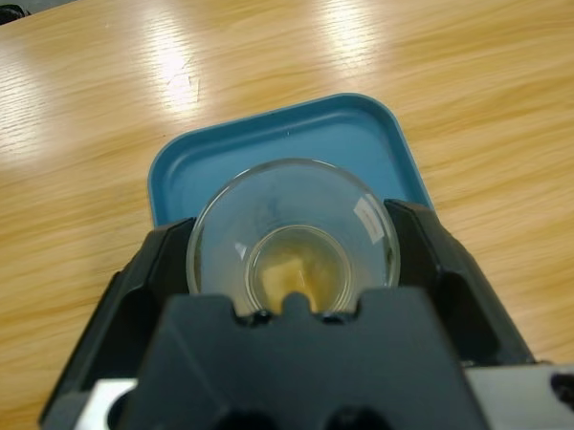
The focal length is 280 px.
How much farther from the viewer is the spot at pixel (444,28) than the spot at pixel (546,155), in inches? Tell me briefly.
My estimate is 1.4 inches.
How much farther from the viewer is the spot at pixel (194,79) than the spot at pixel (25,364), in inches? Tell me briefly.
My estimate is 2.2 inches.
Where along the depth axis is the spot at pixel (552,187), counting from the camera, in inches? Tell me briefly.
Somewhere near 7.3 inches.
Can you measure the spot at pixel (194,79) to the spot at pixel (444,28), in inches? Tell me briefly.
7.7 inches
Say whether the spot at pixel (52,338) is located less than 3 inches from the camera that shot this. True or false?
false
